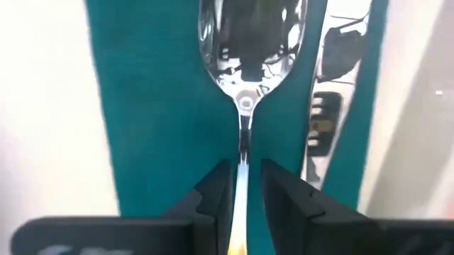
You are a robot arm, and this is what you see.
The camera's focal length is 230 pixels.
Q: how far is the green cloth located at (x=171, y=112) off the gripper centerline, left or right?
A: Left 3.6 cm.
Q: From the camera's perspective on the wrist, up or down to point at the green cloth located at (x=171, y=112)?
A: Up.
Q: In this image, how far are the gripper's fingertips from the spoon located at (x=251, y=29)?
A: ~6.0 cm.
